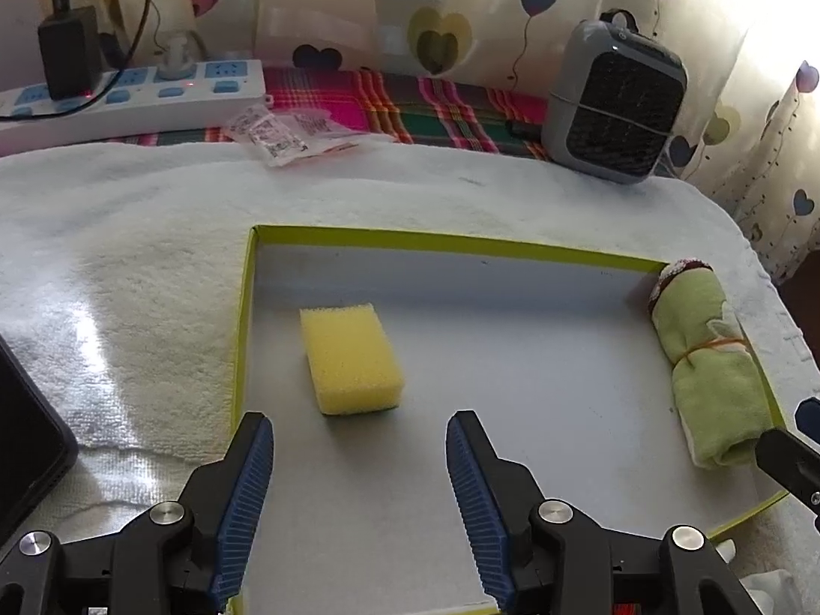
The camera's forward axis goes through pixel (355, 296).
Query: What is the position of the yellow sponge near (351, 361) expressed in the camera frame? Axes: x right, y forward, z up. Answer in inches.
Result: (-0.1, 6.1, -0.8)
